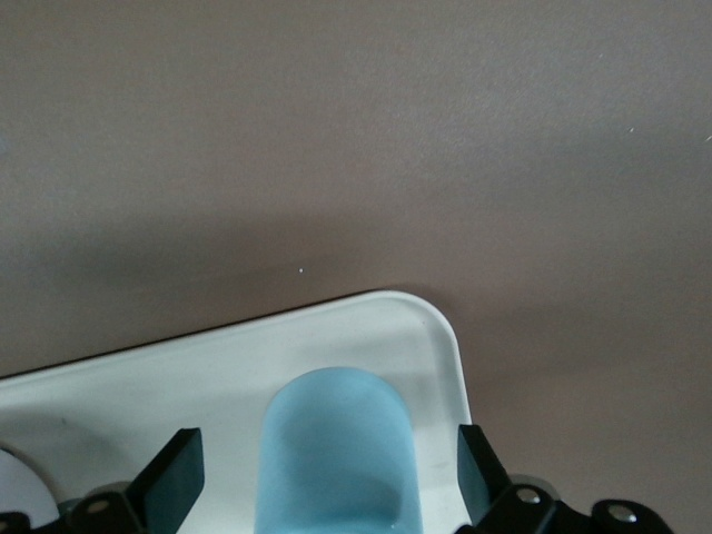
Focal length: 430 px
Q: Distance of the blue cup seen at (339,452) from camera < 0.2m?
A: yes
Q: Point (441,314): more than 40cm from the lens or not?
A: no
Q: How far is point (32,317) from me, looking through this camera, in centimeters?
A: 19cm
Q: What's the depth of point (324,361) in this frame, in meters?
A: 0.21m
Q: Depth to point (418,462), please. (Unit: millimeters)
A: 224mm
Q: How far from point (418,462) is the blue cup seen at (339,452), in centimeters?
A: 8cm
